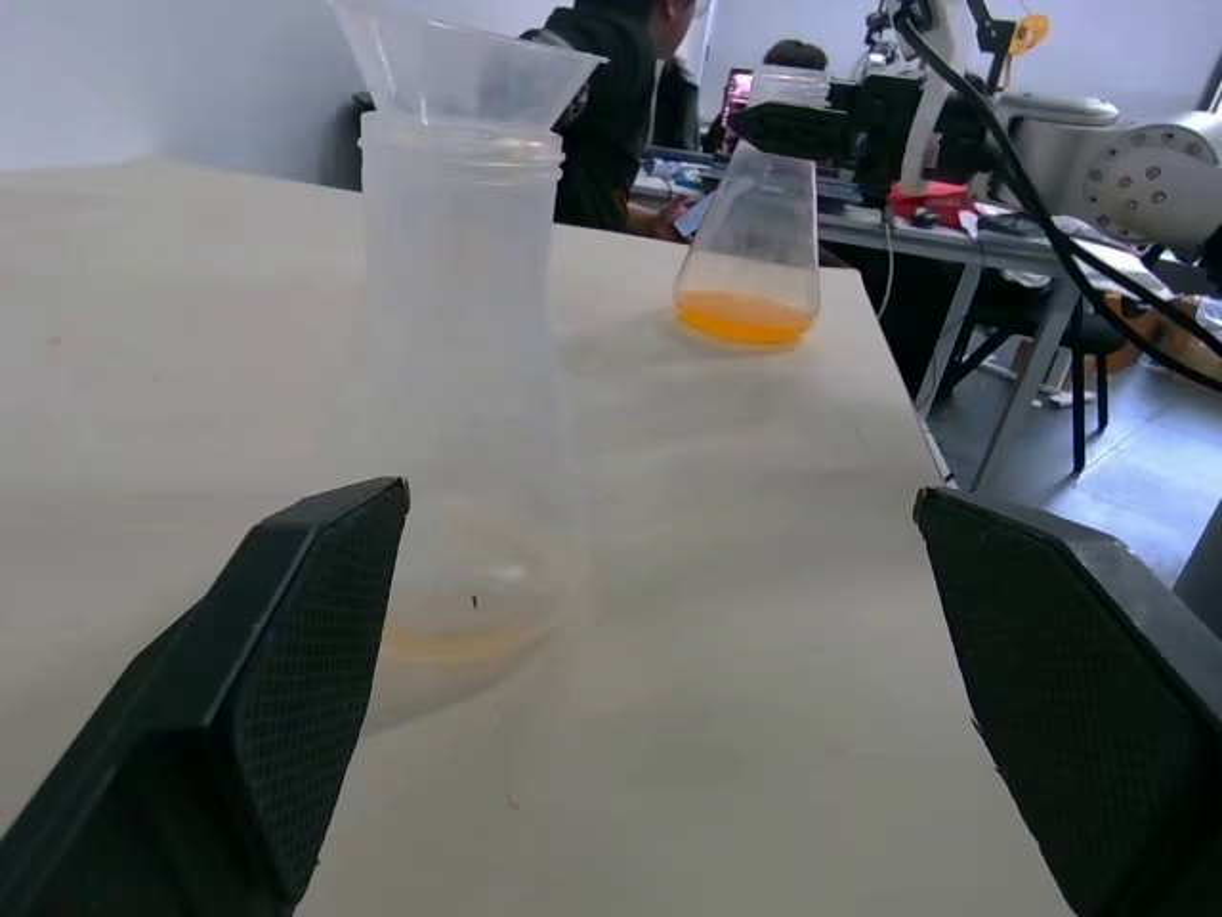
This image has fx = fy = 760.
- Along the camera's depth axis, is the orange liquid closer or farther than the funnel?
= farther
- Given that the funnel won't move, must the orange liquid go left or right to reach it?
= left
